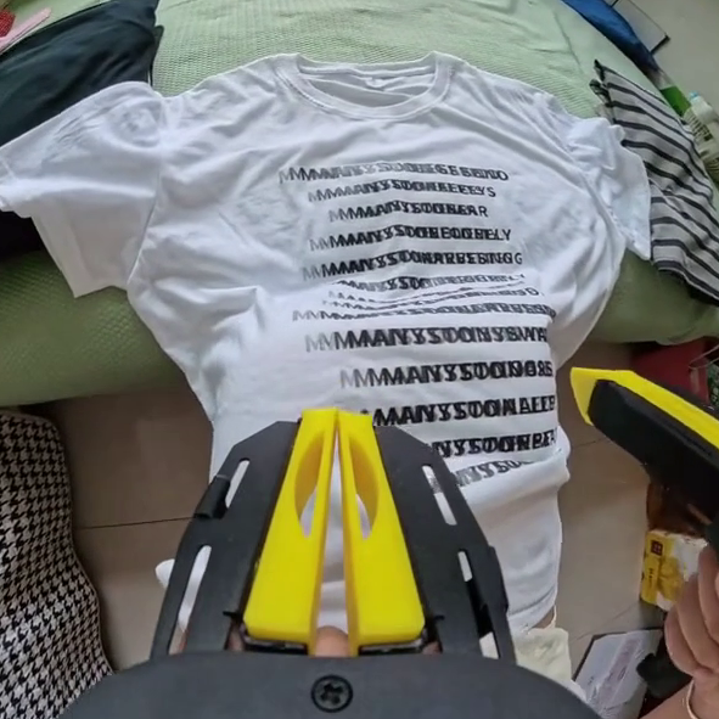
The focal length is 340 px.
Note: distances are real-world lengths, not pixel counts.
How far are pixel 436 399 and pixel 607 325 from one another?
1.398 ft

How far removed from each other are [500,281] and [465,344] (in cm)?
13.2

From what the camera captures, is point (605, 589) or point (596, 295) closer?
point (596, 295)

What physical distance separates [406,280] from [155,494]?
2.650ft

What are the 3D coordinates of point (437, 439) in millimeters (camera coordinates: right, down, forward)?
(69, 69, 289)

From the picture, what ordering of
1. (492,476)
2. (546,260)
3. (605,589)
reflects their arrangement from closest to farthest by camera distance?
(492,476)
(546,260)
(605,589)

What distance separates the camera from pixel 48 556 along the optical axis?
1.628 ft

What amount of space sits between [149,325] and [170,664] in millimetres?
374

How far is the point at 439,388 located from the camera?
0.295m

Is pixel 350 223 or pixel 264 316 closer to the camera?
pixel 264 316

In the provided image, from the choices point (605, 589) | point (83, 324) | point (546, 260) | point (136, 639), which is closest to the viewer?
point (83, 324)

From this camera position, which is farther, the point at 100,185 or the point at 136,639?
the point at 136,639

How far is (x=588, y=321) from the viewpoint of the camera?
0.454 meters

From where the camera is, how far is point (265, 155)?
0.371 meters

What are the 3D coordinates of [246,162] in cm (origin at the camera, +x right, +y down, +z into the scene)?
(-12.8, -24.0, 36.5)

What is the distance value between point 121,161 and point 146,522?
83.2 cm

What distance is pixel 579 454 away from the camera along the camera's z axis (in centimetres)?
103.8

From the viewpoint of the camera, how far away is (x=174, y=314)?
13.39 inches

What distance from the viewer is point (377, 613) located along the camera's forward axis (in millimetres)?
56

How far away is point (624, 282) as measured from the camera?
18.44 inches

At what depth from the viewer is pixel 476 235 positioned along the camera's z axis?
15.97 inches

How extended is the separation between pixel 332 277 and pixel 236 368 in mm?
148

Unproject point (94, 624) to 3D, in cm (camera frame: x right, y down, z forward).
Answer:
(-71.2, 66.1, 53.3)
